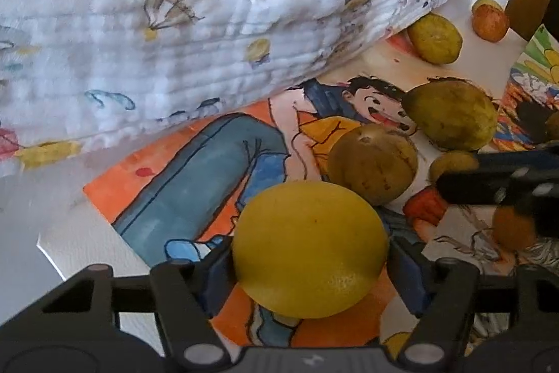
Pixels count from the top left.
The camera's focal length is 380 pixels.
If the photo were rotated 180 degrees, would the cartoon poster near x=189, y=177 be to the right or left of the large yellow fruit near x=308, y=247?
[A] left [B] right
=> B
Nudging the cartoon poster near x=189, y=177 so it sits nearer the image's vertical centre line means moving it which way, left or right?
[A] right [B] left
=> A
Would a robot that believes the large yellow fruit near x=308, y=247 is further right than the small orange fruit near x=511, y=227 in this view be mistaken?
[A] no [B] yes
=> B
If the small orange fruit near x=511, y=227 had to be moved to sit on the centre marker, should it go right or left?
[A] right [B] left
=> B
